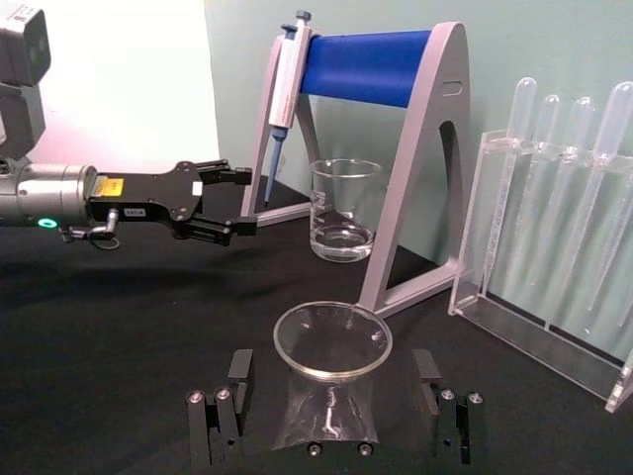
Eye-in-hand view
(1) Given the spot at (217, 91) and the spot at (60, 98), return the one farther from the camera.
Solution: spot at (217, 91)
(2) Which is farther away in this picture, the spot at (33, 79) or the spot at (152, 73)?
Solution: spot at (152, 73)
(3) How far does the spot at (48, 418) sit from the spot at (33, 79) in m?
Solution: 0.242
